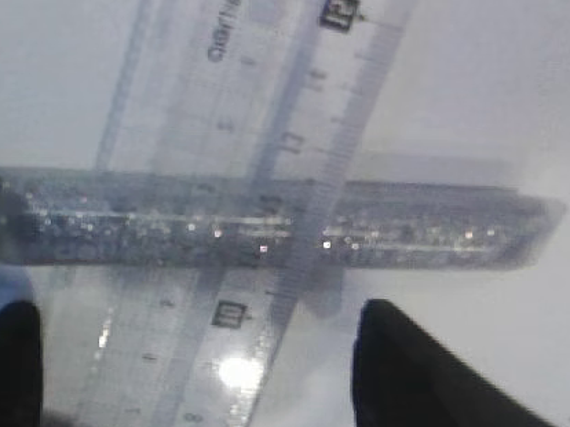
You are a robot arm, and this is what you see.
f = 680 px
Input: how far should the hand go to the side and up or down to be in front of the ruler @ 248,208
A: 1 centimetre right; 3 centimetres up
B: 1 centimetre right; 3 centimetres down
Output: A
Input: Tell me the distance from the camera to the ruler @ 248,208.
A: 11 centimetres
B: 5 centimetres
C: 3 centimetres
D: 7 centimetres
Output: A
